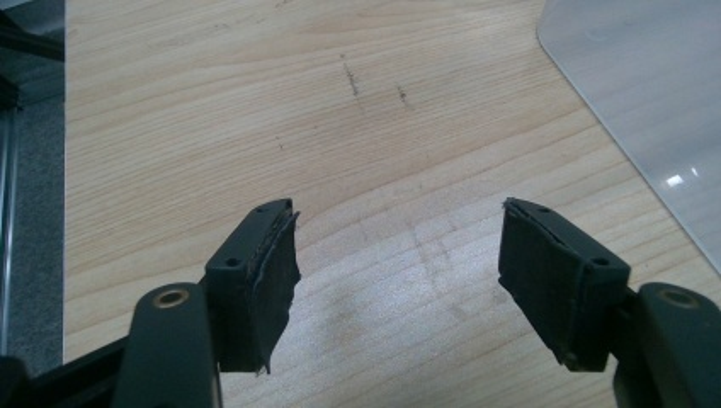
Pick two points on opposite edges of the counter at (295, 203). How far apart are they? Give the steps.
Physical span: about 25.7 cm
Endpoints: (65, 203), (658, 203)
Span in the image = 658 - 65 = 593 px
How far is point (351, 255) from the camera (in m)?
0.148
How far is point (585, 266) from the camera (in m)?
0.068
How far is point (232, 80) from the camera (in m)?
0.193
